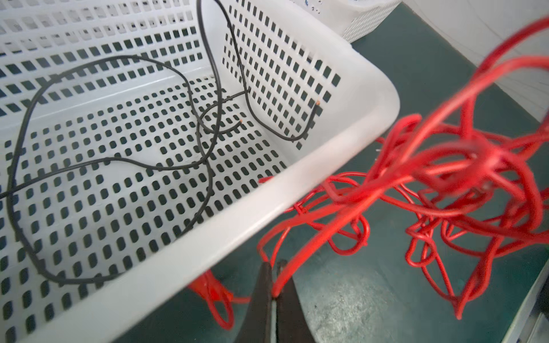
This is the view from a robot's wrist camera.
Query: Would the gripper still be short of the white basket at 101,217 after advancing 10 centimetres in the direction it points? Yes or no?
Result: no
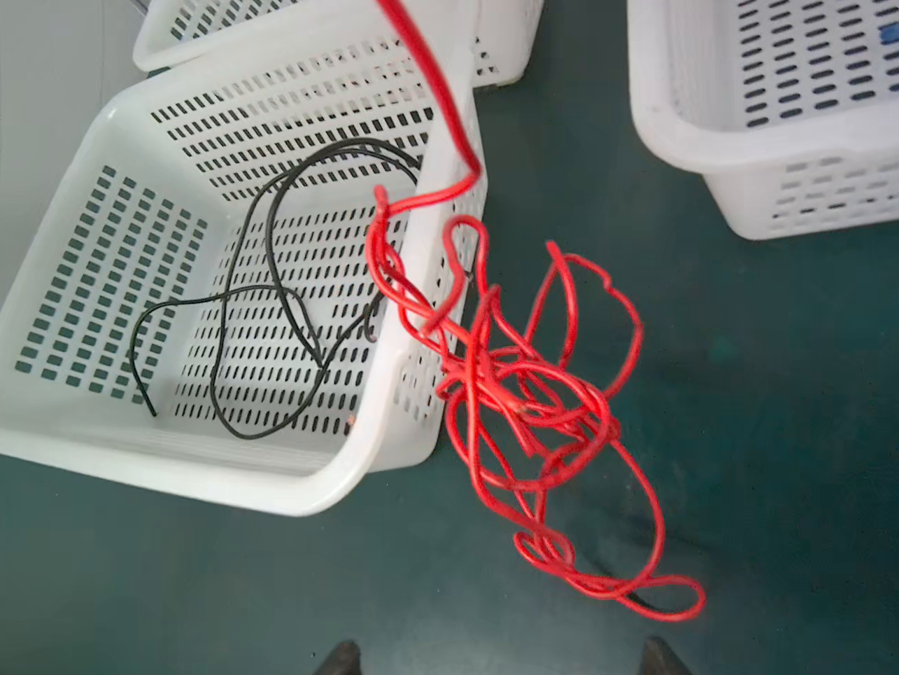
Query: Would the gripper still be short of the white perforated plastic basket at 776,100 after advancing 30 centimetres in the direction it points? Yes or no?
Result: no
